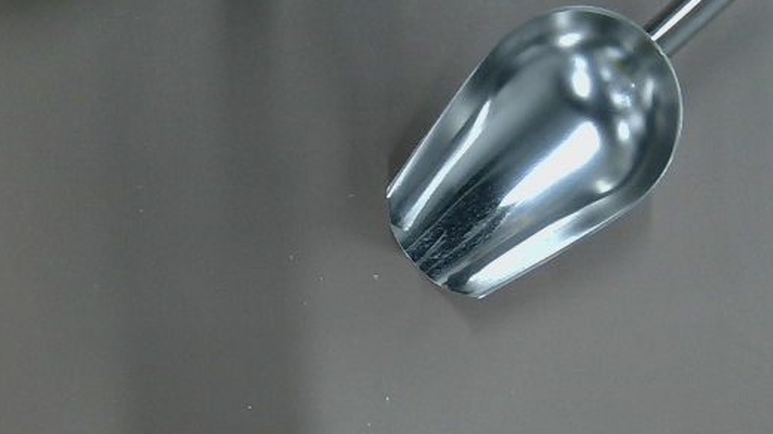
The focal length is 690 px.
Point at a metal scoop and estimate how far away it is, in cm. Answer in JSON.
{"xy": [558, 134], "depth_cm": 32.8}
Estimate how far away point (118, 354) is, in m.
0.349
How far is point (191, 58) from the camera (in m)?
0.343
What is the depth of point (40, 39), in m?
0.340
